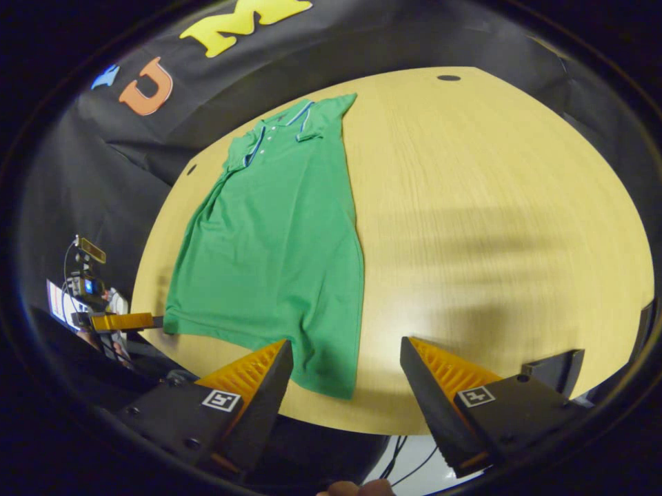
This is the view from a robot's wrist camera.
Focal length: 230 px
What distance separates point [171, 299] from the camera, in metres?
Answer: 0.306 metres
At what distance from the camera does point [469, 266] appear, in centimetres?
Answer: 13.9 centimetres
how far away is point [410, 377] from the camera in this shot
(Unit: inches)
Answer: 4.1 inches
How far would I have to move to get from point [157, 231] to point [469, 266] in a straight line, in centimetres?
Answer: 76.8 centimetres
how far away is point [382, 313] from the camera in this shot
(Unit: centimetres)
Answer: 15.5 centimetres
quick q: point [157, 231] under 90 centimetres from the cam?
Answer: yes
